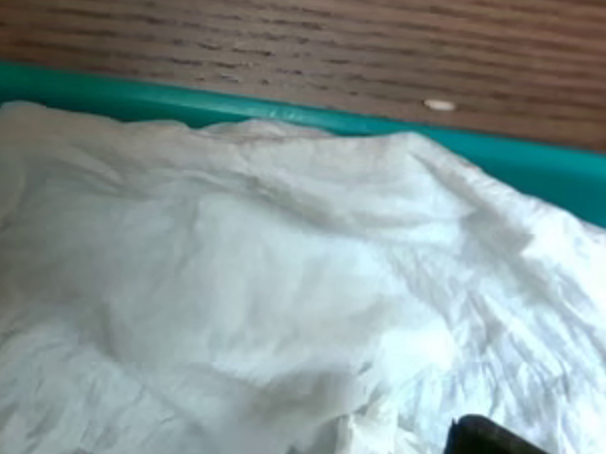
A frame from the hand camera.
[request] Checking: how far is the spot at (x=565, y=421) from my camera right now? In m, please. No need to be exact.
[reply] That's 0.13 m.
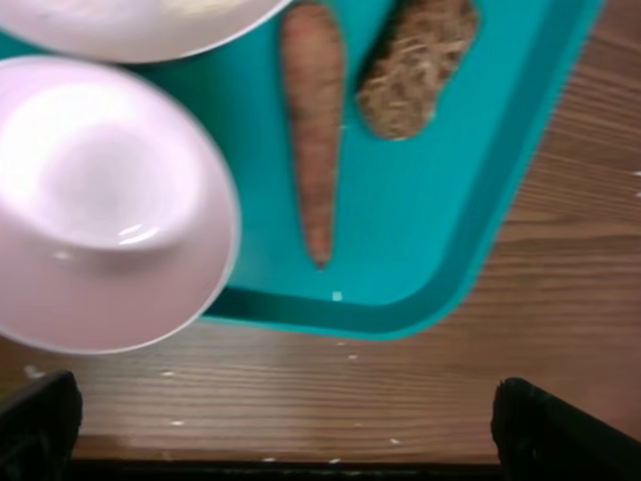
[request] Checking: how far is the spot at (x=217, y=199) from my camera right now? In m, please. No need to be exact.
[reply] That's 0.18 m.
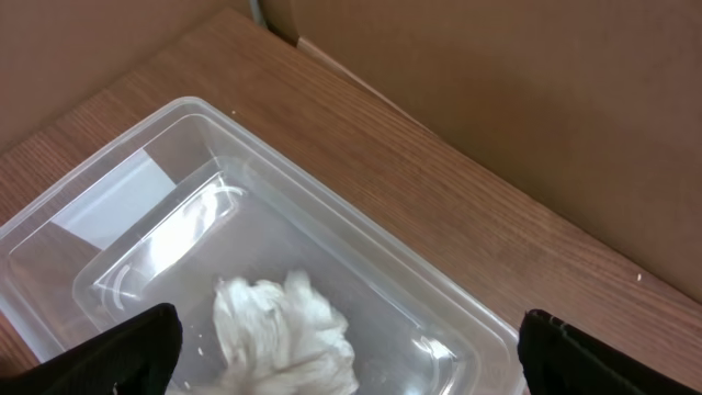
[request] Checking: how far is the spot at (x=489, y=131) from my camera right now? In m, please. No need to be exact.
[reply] That's 0.34 m.
